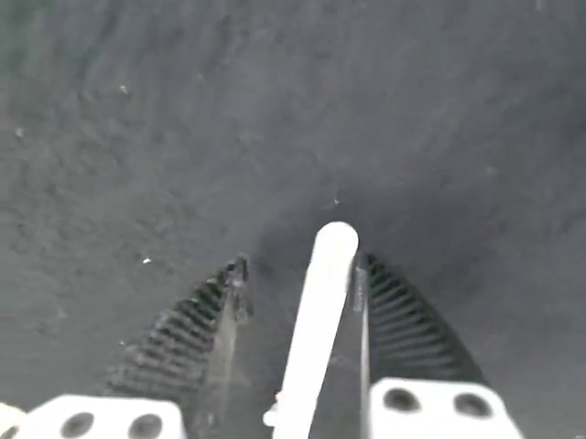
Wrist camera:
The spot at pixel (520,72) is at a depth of 10.4 centimeters.
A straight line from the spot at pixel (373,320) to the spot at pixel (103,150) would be 8.4 centimeters long.
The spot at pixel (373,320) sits 10.0 centimeters from the camera.
